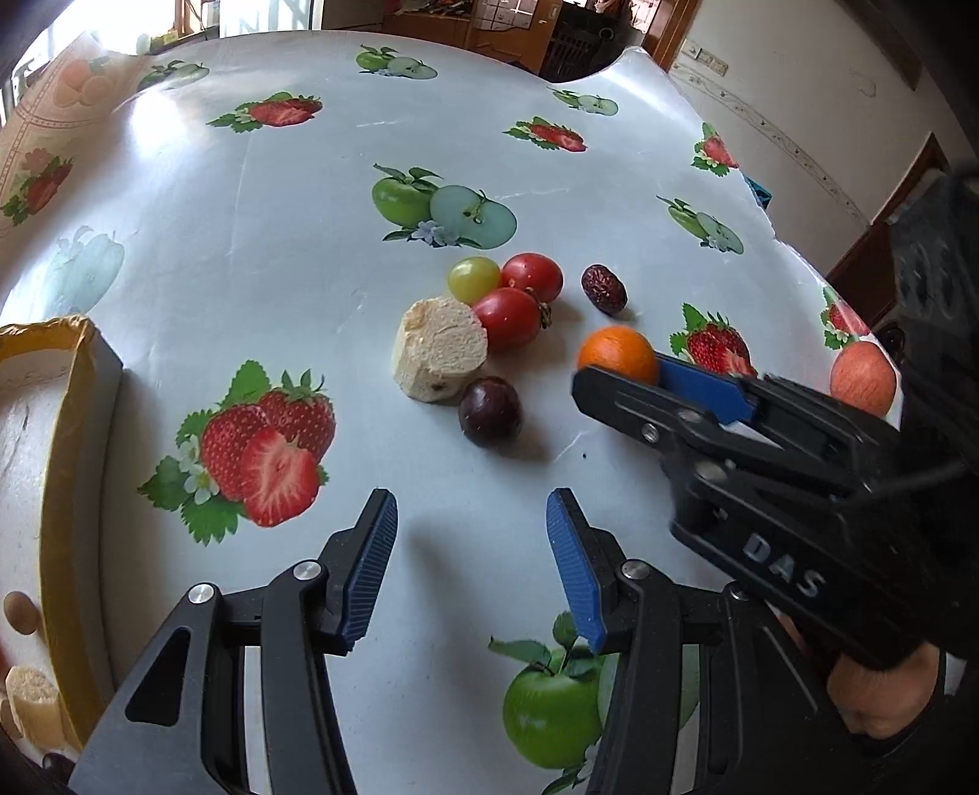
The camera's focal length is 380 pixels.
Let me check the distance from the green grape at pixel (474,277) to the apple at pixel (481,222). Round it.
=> 7 centimetres
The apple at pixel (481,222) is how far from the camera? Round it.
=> 21 centimetres
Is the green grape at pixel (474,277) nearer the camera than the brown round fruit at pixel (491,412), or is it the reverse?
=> the brown round fruit
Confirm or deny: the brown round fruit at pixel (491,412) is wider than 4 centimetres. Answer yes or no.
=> no
